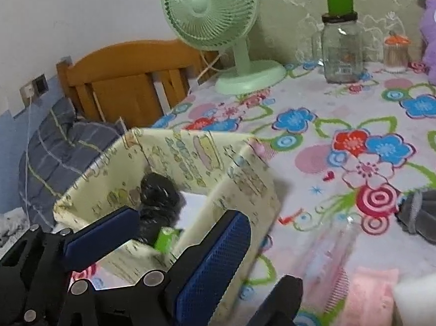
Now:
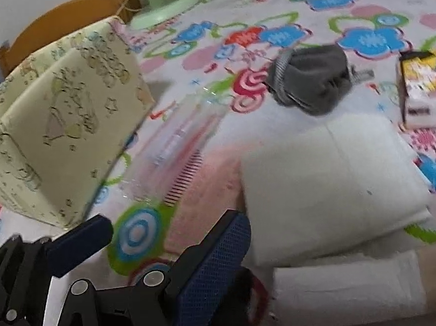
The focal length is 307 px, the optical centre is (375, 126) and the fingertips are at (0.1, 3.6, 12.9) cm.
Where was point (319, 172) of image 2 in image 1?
out of view
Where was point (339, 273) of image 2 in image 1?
out of view
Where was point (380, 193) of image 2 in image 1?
out of view
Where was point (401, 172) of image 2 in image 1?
out of view
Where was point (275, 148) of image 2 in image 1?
[425, 284]
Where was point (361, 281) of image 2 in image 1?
out of view
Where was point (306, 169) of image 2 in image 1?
out of view
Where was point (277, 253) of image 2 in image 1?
out of view
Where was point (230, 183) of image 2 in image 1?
[384, 303]
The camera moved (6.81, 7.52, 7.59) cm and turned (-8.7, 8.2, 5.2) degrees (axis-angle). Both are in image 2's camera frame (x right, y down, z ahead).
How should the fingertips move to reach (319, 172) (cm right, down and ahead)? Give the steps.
Same point in image 1: out of view, so can't triangulate
Depth: about 14.5 cm
Right of the camera = (x - centre x) * depth / focal length = (319 - 375) * 14.5 / 307 = -2.6 cm
Down from the camera = (y - centre y) * depth / focal length = (172 - 126) * 14.5 / 307 = 2.2 cm
Offset = (right, down, depth) - fingertips = (-2.6, 2.2, 14.5) - (0.1, 3.6, 12.9) = (-2.7, -1.4, 1.6) cm
Would closing now pinch that exact spot? no
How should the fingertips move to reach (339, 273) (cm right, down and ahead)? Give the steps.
Same point in image 1: out of view, so can't triangulate
Depth: about 11.2 cm
Right of the camera: about -1.5 cm
Down from the camera: about 5.9 cm
Offset = (right, down, depth) - fingertips = (-1.5, 5.9, 11.2) - (0.1, 3.6, 12.9) = (-1.6, 2.3, -1.7) cm
Would closing now pinch that exact spot? maybe
